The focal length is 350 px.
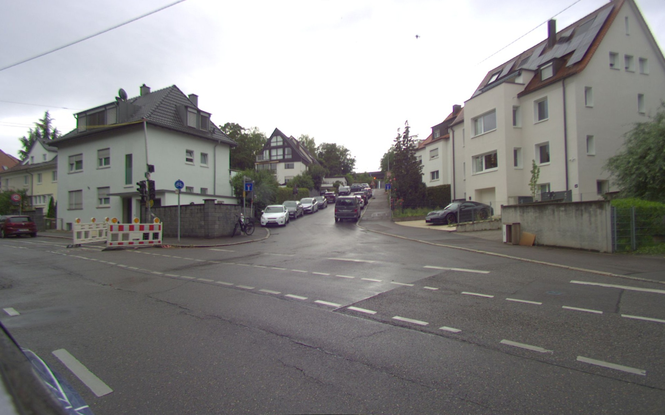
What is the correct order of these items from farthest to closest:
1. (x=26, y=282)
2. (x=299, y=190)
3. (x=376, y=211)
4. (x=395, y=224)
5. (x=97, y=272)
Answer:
1. (x=299, y=190)
2. (x=376, y=211)
3. (x=395, y=224)
4. (x=97, y=272)
5. (x=26, y=282)

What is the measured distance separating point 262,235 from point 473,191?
17.9 metres

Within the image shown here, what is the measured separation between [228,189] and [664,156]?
2805 cm

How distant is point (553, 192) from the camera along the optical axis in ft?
68.1

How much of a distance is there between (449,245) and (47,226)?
3489 cm

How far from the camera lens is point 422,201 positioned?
31.3 metres

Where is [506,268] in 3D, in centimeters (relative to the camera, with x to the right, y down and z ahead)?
(414, 140, 798)

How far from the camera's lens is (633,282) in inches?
252

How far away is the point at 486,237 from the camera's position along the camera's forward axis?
51.0 feet

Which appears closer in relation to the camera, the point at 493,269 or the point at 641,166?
the point at 493,269

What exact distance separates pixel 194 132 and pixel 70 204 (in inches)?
499

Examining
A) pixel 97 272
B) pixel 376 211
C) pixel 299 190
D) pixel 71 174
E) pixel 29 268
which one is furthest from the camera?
pixel 299 190

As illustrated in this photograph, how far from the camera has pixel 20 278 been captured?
27.1 ft

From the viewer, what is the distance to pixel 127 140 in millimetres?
25368

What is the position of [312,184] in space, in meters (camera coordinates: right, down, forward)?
(-2.15, -3.02, 49.40)

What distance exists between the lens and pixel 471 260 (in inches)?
364

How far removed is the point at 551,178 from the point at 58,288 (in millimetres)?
26111

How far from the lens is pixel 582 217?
10.9 metres

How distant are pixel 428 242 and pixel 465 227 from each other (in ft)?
15.0

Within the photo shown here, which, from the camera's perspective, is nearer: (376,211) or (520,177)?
(520,177)

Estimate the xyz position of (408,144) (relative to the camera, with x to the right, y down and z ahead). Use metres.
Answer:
(7.62, -5.70, 32.49)

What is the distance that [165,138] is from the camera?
25.7 m

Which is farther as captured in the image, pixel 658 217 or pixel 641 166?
pixel 641 166
